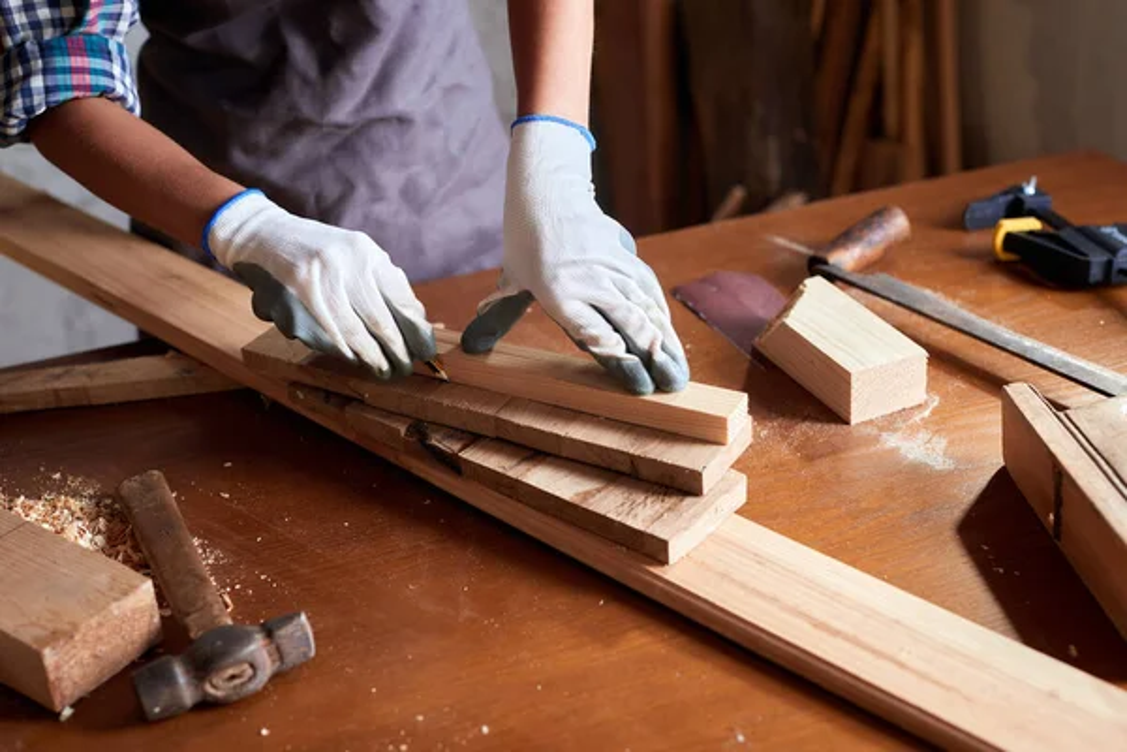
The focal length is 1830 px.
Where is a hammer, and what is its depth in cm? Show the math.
Location: (201, 617)
Edges: (132, 478), (241, 698)
Size in pixels = sqrt((241 - 132)^2 + (698 - 478)^2) = 246 px
True size: about 14.7 cm
Distance = focal length * true size / size in pixels = 1830 * 14.7 / 246 = 109.4 cm
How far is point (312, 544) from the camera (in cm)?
122.7
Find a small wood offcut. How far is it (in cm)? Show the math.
Location: (846, 354)
Edges: (780, 314), (923, 401)
Size in pixels = sqrt((923 - 780)^2 + (401 - 314)^2) = 167 px
True size: about 12.1 cm
Distance = focal length * true size / size in pixels = 1830 * 12.1 / 167 = 132.6 cm
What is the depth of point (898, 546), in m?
1.181
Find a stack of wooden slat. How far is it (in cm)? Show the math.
Location: (547, 435)
Edges: (247, 360), (742, 487)
Size in pixels = sqrt((742 - 247)^2 + (487 - 360)^2) = 511 px
True size: about 34.3 cm
Distance = focal length * true size / size in pixels = 1830 * 34.3 / 511 = 122.8 cm
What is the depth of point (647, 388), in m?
1.214
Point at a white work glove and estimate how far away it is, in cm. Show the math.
Location: (577, 264)
Edges: (513, 126), (643, 393)
Size in pixels = sqrt((643 - 513)^2 + (393 - 126)^2) = 297 px
True size: about 20.9 cm
Distance = focal length * true size / size in pixels = 1830 * 20.9 / 297 = 128.8 cm
